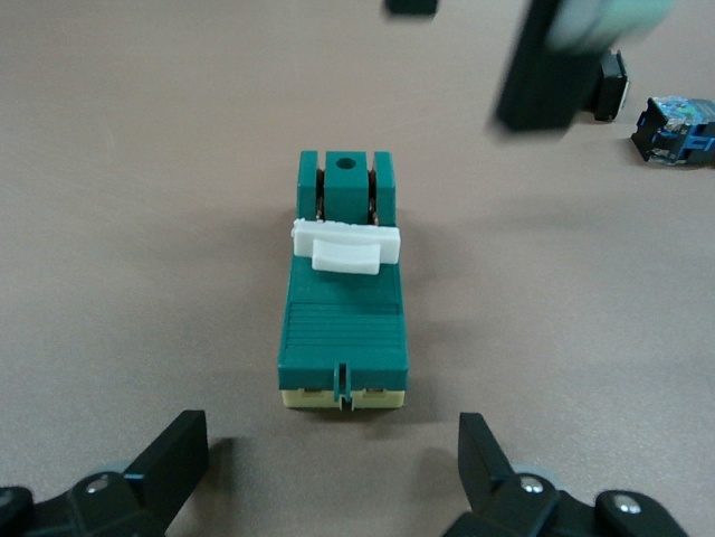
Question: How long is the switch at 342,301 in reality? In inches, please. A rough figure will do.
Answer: Looks like 4 in.

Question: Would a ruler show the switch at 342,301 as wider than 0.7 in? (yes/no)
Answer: yes

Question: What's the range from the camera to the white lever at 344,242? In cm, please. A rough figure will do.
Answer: Around 15 cm.

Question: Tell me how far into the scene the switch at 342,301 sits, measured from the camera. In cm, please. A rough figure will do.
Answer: Looks like 16 cm.

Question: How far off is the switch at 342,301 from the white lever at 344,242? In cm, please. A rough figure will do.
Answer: Looks like 2 cm.

